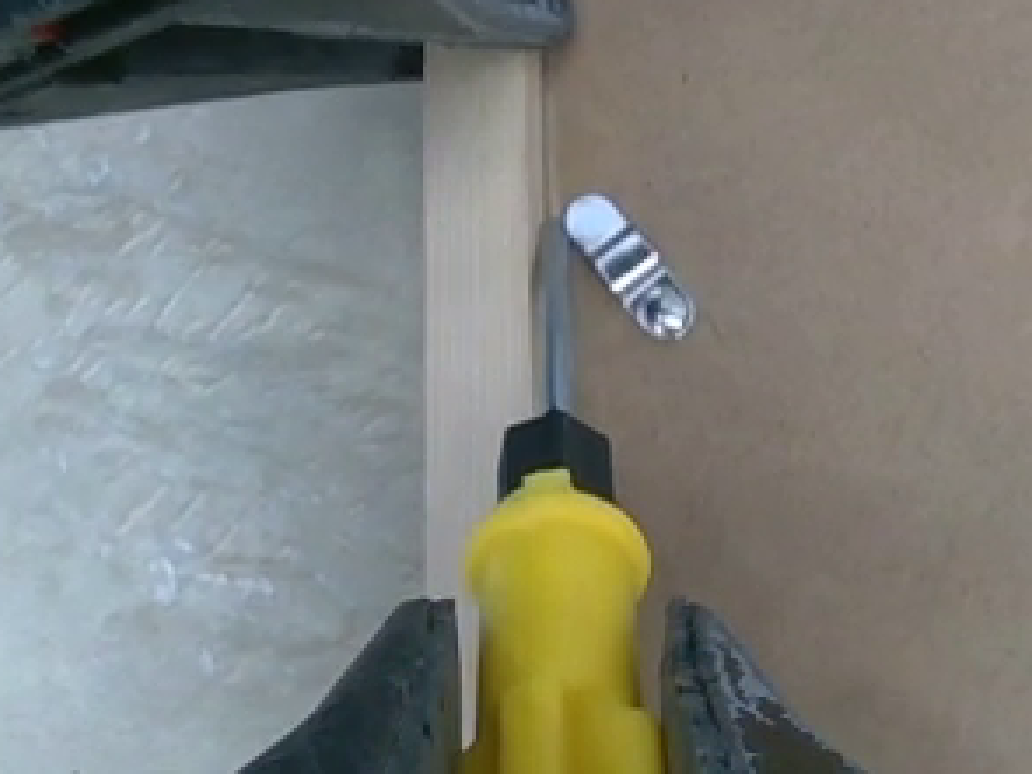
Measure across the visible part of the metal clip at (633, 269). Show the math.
Real size ≈ 2.4 cm
Opposite edges: (579, 200), (684, 335)
Size in pixels = √((684 − 579)² + (335 − 200)²) = 171 px
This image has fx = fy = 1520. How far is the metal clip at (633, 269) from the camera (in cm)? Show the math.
Distance from the camera = focal length × real size / size in pixels = 1520 × 2.4 / 171 = 21.3 cm
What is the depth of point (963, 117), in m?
0.206
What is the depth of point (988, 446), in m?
0.197
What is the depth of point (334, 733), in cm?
10.5
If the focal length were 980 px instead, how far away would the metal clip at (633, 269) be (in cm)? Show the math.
Distance from the camera = focal length × real size / size in pixels = 980 × 2.4 / 171 = 13.8 cm
